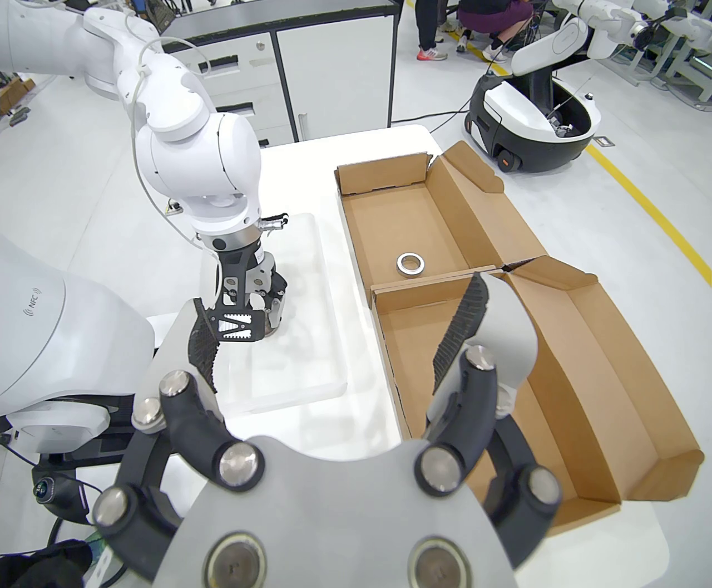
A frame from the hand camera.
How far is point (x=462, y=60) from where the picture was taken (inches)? 97.2 in
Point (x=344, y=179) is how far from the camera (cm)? 59.5 cm
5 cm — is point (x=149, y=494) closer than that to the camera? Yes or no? no
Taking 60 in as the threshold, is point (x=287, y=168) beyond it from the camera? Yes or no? no
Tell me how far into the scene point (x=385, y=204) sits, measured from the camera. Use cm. 60.0 cm
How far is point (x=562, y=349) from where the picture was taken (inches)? 14.2 in
